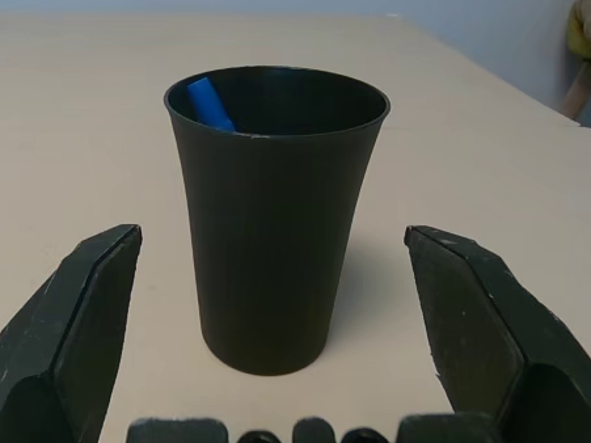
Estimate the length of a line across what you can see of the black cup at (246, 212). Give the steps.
True size: about 12.9 cm
Edge pixels: (209, 348), (286, 69)
Size in pixels = sqrt((286 - 209)^2 + (348 - 69)^2) = 289 px
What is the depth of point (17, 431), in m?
0.074
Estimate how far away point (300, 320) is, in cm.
21.2
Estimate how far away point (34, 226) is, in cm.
32.8
